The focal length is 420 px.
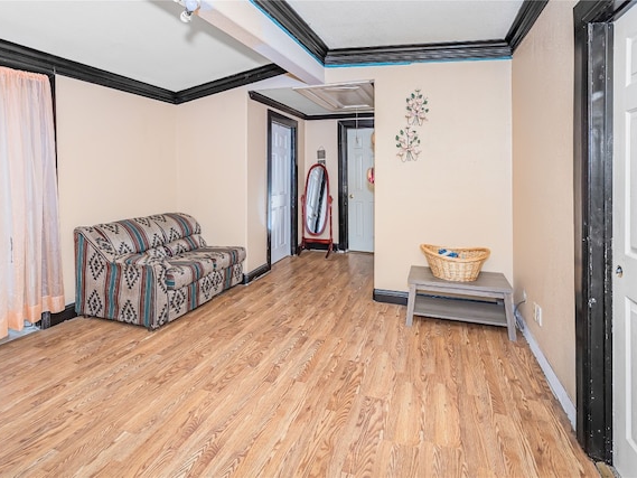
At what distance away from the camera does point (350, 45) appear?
3.78 m

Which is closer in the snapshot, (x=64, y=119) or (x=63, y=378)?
(x=63, y=378)

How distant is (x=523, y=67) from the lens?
3191mm

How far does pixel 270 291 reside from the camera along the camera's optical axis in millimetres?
4624

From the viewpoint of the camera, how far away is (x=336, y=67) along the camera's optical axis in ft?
13.3

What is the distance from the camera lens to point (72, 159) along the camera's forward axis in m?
3.61

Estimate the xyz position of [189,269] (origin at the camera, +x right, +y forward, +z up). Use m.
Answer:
(-1.14, 3.72, -0.27)

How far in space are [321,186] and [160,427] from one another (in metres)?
5.29

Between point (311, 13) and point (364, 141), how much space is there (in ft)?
12.6

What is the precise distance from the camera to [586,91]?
1814mm

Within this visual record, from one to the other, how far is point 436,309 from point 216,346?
184cm

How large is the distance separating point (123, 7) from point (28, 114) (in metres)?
1.16

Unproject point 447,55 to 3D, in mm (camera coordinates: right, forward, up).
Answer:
(1129, 3748, 1613)

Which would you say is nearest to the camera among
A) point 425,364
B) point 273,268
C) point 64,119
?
point 425,364

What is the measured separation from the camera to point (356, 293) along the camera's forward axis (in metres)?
4.54

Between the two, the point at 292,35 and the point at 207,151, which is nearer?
the point at 292,35

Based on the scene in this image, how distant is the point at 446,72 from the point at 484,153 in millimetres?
804

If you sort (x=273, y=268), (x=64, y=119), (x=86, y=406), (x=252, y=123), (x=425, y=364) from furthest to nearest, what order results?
1. (x=273, y=268)
2. (x=252, y=123)
3. (x=64, y=119)
4. (x=425, y=364)
5. (x=86, y=406)

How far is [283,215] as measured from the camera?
6.30 metres

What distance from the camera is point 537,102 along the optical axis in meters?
2.76

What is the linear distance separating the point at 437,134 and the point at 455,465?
2836mm

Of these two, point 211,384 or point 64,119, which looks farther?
point 64,119

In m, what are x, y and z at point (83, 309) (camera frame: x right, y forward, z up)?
(-2.09, 3.69, -0.63)
